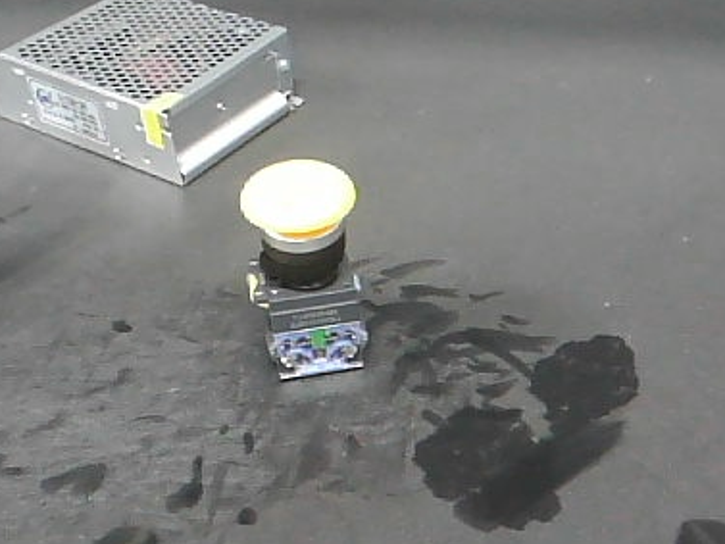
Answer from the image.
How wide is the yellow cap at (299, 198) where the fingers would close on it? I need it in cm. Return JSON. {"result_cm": 3.8}
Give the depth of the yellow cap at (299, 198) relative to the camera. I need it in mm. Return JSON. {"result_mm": 320}
